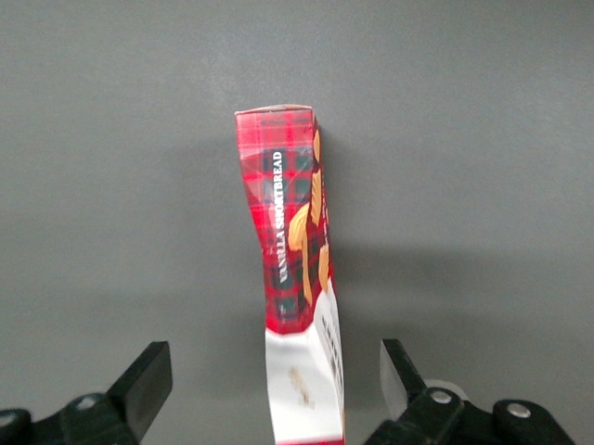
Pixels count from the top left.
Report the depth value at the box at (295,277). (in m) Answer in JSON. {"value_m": 0.193}
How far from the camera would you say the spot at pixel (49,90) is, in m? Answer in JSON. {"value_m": 0.288}
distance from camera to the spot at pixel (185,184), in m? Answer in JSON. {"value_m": 0.294}
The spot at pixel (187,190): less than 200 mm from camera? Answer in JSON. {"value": false}
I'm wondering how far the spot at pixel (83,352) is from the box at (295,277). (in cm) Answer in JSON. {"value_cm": 24.5}
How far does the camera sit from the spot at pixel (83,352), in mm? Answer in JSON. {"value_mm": 320}
